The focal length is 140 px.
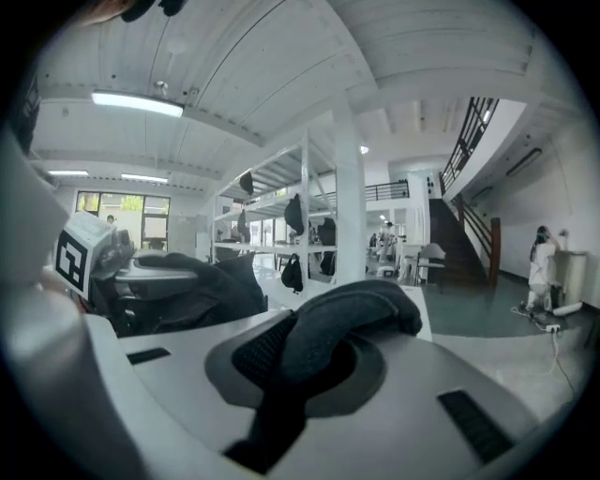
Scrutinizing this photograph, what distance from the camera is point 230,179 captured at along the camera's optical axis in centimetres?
318.9

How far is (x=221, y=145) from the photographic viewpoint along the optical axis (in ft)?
6.962

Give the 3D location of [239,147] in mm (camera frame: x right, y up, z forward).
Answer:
(-1210, 1774, 2257)

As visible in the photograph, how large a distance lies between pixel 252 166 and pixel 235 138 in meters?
0.782

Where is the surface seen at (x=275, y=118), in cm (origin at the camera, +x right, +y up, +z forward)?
(-41.2, 179.2, 166.0)

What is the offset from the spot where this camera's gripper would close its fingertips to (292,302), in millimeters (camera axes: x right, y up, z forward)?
(-77, -402, 889)

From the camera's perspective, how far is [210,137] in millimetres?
1847

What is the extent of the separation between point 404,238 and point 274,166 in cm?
564.2

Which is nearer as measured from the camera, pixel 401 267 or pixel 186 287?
pixel 186 287

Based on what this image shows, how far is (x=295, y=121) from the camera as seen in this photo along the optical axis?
5.300 ft

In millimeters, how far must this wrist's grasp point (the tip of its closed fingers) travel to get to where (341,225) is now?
1212

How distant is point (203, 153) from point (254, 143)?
4.108 ft

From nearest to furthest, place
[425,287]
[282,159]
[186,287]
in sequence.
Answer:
[186,287]
[282,159]
[425,287]

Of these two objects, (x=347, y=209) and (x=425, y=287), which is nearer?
(x=347, y=209)

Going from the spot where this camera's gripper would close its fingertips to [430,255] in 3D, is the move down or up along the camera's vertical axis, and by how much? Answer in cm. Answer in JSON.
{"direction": "down", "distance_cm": 20.0}

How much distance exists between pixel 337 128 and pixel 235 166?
2.410 meters

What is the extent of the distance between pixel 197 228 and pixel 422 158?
30.068 feet

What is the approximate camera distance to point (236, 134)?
5.753ft

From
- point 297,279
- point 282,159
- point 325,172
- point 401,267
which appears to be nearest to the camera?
point 297,279

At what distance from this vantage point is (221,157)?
249.1cm

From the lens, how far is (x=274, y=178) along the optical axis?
1.611 m

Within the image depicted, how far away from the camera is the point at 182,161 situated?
2353 millimetres

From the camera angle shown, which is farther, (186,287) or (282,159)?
(282,159)

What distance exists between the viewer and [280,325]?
90 millimetres

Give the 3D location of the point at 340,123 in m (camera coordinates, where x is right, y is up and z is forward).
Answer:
(0.398, 1.256, 1.221)

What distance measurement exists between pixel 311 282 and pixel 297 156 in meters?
1.252

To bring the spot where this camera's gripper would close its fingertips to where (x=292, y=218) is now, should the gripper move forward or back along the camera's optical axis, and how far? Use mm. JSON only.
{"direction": "forward", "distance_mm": 823}
